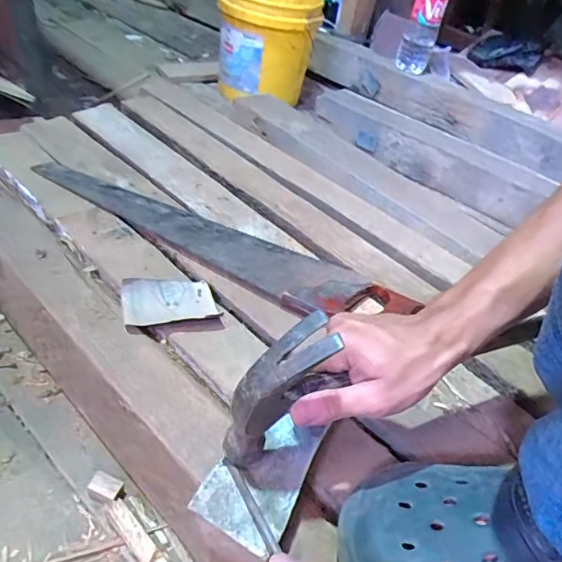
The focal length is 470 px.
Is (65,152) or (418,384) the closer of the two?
(418,384)

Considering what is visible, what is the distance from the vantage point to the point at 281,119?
112.2 centimetres

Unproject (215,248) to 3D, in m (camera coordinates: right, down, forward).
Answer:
(-0.084, -0.042, 0.606)

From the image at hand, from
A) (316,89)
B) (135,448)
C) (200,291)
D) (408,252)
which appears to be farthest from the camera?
(316,89)

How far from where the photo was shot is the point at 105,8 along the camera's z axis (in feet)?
6.989

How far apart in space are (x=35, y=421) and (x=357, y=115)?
1.030m

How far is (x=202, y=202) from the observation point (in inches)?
27.25

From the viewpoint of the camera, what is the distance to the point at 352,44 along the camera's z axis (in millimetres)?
1470

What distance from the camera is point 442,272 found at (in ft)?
2.236

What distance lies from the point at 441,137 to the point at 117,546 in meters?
1.064

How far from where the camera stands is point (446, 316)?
33.0 cm

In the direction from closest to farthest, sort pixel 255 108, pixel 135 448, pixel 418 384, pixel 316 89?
pixel 418 384 < pixel 135 448 < pixel 255 108 < pixel 316 89

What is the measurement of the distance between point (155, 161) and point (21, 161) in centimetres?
19.1

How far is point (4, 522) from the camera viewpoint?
0.451m

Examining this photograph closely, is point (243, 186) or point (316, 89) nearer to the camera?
point (243, 186)

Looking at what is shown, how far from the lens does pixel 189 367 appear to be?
0.489m

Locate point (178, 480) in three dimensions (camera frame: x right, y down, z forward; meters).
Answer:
(-0.089, 0.173, 0.410)

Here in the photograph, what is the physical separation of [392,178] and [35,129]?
702 mm

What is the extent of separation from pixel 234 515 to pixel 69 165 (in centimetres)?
59.5

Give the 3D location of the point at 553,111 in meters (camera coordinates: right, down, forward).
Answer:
(0.812, -0.506, 1.402)

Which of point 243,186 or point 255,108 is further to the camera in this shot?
point 255,108

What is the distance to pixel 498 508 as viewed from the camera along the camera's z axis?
33.8cm

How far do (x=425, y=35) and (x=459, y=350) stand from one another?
121.2cm
